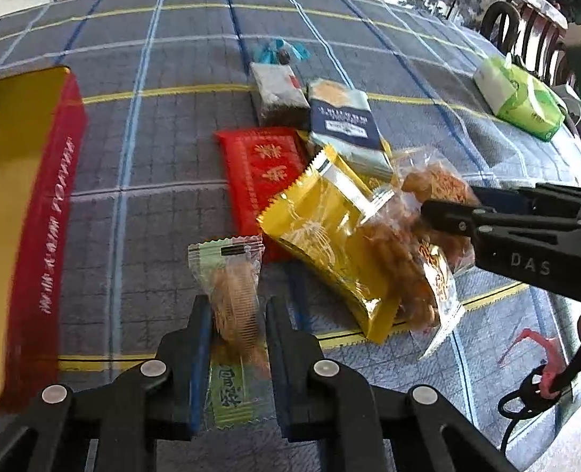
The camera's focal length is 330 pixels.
Query: Does the spot at column 269, row 133 appear closer to the camera than the spot at column 246, row 79 in this picture? Return a boolean.
Result: True
Query: From the viewpoint of this shot, is the spot at column 243, row 262 under 29 centimeters away? Return a boolean.
Result: True
Query: Checking: how far is the spot at column 437, row 56 from my camera right now?
Result: About 42.3 centimeters from the camera.
Query: Relative to the camera, is the spot at column 85, row 143 nearer than the spot at column 142, row 390? Return a boolean.
Result: False
Query: Report the depth value at the spot at column 452, row 306.
Result: Depth: 18.4 centimeters.
Query: Length of the straight line joining the spot at column 246, row 79 and the spot at column 85, row 143?
Result: The distance is about 15.6 centimeters.
